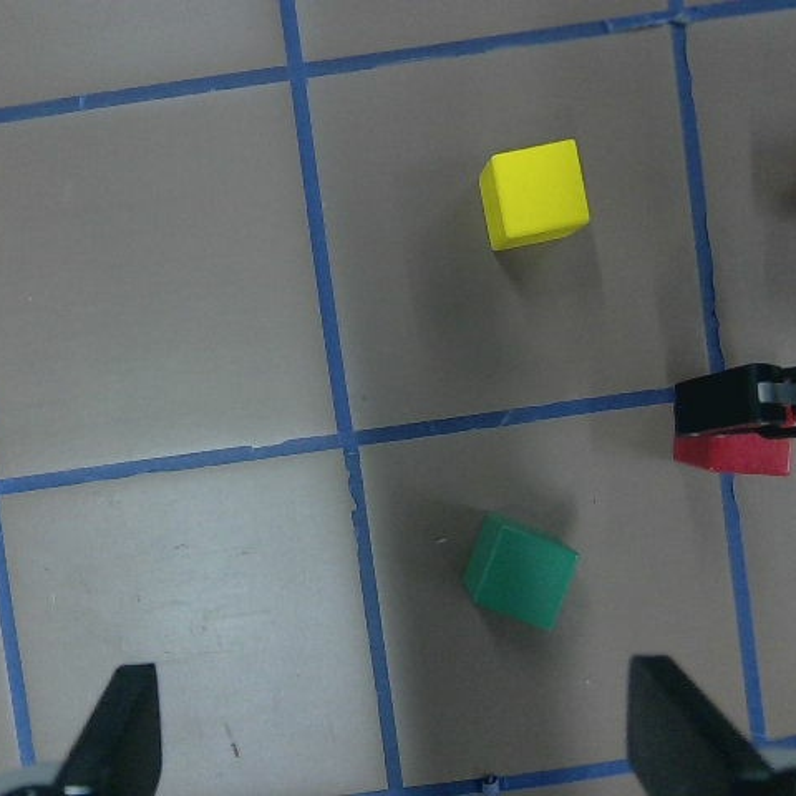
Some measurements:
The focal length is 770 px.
Give the lateral move that would center the gripper on the red block @ 745,455. In m, please. -> right by 0.226 m
How deep is the red block @ 745,455 relative to the fingertips, in the gripper's pointing direction (m)? -> 0.286 m
How far are the tips of the gripper jaws from the green cube @ 519,571 (m)? -> 0.307 m
pointing at the yellow cube @ 534,203: required horizontal and vertical move
In m, please. -> right by 0.104 m and up by 0.138 m
